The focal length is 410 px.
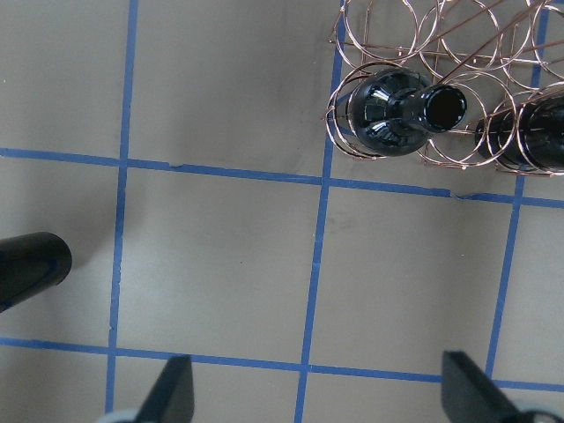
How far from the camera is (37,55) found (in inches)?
18.73

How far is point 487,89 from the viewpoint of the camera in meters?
0.485

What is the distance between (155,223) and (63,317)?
169 mm

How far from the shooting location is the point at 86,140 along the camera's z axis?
48.8cm

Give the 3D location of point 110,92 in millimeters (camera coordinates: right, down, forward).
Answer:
(-204, -140, 482)

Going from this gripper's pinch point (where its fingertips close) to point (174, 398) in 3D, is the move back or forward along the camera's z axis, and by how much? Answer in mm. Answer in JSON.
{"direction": "back", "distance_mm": 37}

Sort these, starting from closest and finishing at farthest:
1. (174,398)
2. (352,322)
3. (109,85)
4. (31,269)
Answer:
(174,398)
(31,269)
(109,85)
(352,322)

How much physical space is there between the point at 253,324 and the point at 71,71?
0.373 metres

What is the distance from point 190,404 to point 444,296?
0.443m

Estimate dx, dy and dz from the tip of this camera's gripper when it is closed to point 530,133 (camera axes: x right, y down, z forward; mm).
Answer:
(210, -128, 207)

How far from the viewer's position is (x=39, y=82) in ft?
1.572

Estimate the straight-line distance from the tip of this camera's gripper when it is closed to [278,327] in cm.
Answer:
36.9

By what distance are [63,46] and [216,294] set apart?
0.344m

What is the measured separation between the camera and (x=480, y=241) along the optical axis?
509mm

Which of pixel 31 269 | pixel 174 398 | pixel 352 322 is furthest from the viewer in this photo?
pixel 352 322

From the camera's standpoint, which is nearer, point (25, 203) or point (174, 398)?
point (174, 398)

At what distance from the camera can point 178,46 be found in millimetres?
476

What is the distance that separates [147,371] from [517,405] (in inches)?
19.06

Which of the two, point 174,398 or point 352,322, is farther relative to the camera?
point 352,322

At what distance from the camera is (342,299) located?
0.515 meters

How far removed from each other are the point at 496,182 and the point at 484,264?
0.103m

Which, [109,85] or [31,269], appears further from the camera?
[109,85]

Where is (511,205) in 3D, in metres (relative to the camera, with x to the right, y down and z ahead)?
(0.281, -0.007, 0.504)

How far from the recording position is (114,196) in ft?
1.627

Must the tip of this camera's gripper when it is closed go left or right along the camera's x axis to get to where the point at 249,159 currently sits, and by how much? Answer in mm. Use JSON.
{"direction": "left", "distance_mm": 53}

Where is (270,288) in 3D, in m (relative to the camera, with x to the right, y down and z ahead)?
(-0.016, 0.096, 0.512)

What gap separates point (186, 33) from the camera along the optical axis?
47.5cm
